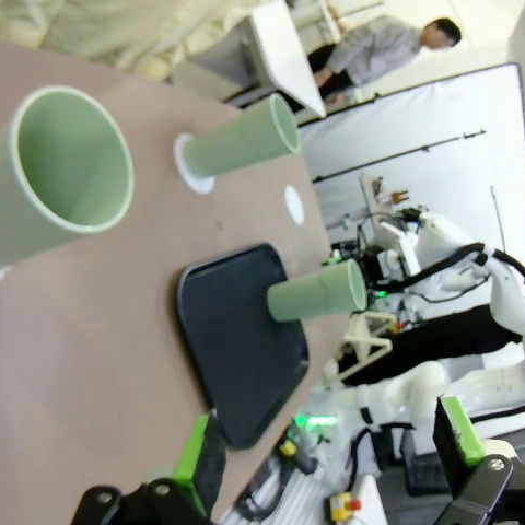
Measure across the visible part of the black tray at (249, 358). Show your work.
True span ≈ 26.3 cm
Edges: (220, 258), (270, 421)
Apparent span = √((270 − 220)² + (421 − 258)²) = 170 px
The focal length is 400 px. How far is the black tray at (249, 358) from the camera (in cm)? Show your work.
Distance = focal length × true span / apparent span = 400 × 26.3 / 170 = 61.9 cm
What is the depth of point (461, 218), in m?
2.732
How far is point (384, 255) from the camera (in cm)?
80.8
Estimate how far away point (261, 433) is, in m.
0.546
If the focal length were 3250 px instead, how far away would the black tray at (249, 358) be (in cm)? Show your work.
Distance = focal length × true span / apparent span = 3250 × 26.3 / 170 = 502.8 cm
